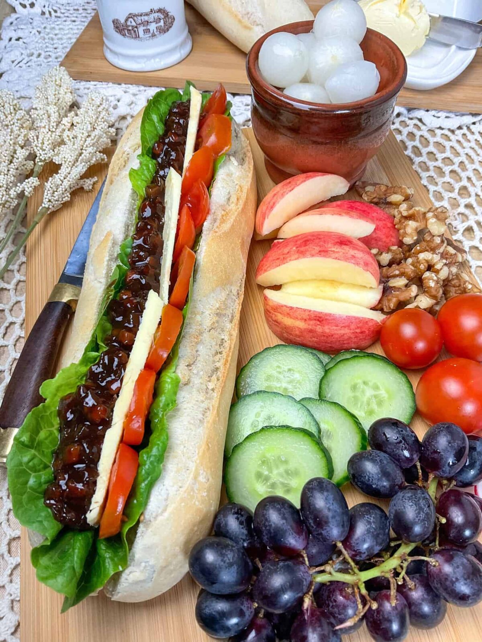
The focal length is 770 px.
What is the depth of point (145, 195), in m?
0.427
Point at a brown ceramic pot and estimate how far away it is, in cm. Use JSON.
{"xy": [324, 123], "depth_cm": 42.3}
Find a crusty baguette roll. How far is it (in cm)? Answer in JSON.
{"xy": [198, 362], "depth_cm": 37.5}
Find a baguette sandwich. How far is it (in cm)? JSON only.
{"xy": [146, 360], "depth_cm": 35.8}
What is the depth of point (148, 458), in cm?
33.3
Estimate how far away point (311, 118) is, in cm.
42.2
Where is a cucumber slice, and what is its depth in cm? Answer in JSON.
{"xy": [274, 465], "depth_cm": 35.2}
